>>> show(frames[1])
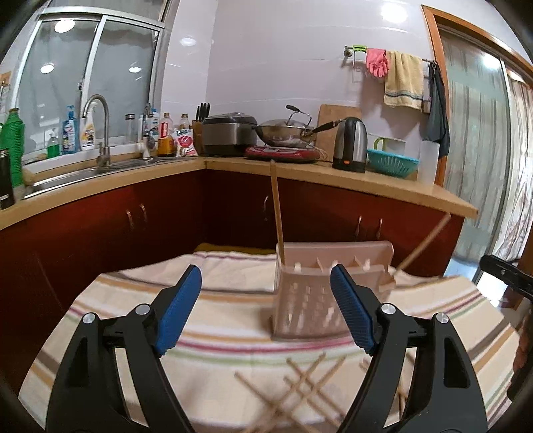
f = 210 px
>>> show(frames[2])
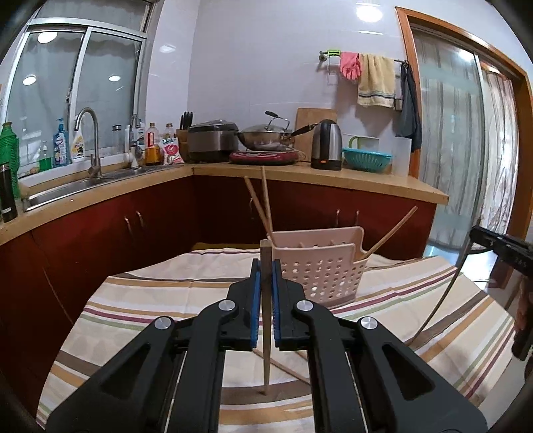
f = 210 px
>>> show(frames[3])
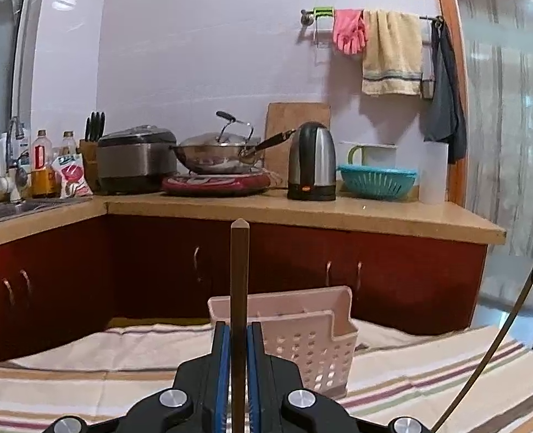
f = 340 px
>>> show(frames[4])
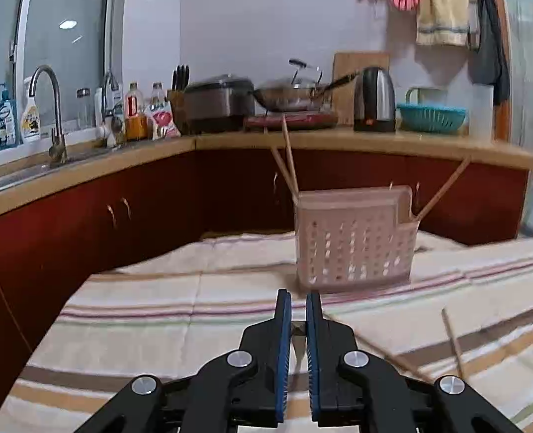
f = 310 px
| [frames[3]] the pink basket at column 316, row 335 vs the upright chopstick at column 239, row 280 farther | the pink basket |
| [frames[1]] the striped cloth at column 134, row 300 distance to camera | 12.3 inches |
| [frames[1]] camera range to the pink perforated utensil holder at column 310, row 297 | 9.4 inches |
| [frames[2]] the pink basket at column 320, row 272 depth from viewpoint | 12.6 inches |
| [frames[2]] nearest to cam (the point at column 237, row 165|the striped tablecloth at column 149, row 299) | the striped tablecloth at column 149, row 299 |
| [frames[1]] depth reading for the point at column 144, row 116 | 38.5 inches |
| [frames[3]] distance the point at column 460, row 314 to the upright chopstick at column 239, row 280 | 34.4 inches |
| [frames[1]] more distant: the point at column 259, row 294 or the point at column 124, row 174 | the point at column 124, row 174 |
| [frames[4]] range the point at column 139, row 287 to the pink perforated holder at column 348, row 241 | 14.1 inches |
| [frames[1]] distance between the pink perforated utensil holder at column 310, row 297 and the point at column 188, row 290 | 7.2 inches |
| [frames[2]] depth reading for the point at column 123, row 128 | 40.8 inches |
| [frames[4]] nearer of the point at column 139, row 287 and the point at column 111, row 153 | the point at column 139, row 287 |
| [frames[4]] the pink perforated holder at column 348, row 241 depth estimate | 16.2 inches |
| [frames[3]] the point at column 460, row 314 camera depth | 30.0 inches |
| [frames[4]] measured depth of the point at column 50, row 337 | 14.0 inches |
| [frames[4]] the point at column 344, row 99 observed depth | 49.5 inches |
